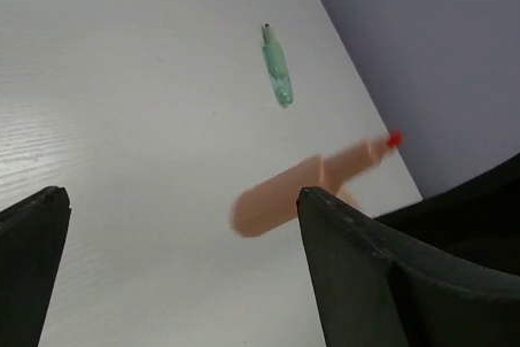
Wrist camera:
Q1. What's the distance from the claw tips to the green pen? In m, please. No need to be exact. Tell me briefly.
A1. My estimate: 0.43 m.

